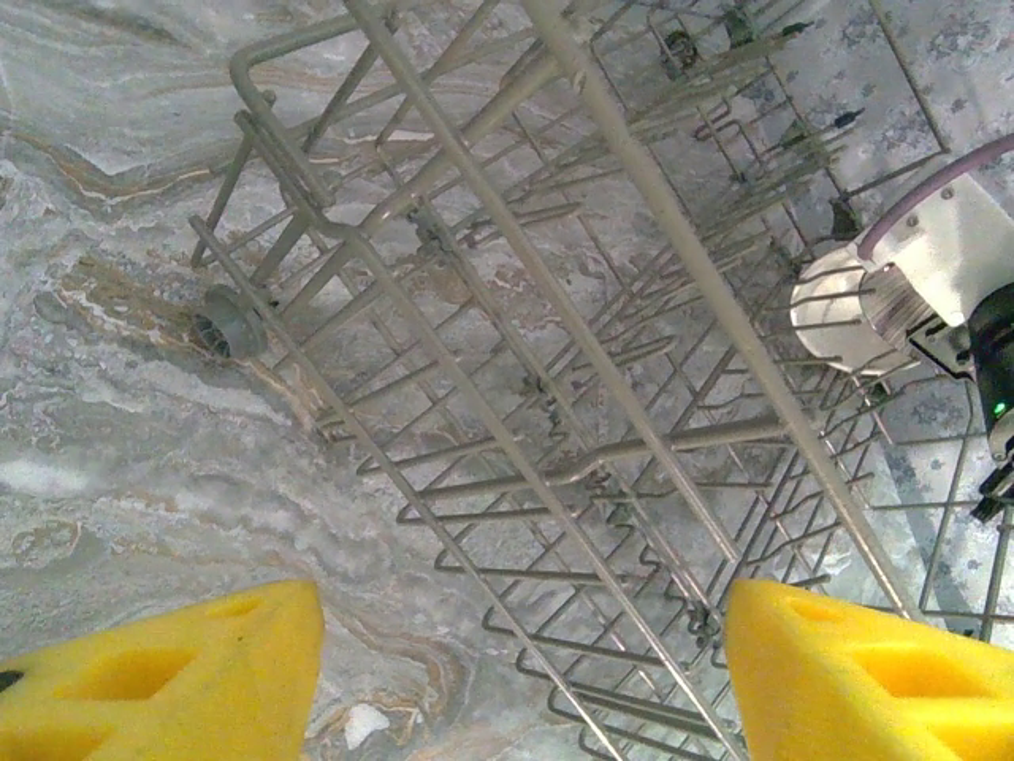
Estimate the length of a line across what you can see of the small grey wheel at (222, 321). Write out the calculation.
Actual size ~ 3.2 cm
Endpoints: (204, 303), (256, 354)
Size in pixels = sqrt((256 - 204)**2 + (354 - 303)**2) = 73 px
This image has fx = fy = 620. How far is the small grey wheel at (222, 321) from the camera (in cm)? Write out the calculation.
Depth = focal length * actual size / size in pixels = 620 * 3.2 / 73 = 27.2 cm
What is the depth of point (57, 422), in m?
0.254
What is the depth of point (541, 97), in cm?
46.7
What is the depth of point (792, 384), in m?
0.564
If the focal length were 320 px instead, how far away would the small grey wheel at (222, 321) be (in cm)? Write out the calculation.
Depth = focal length * actual size / size in pixels = 320 * 3.2 / 73 = 14.0 cm
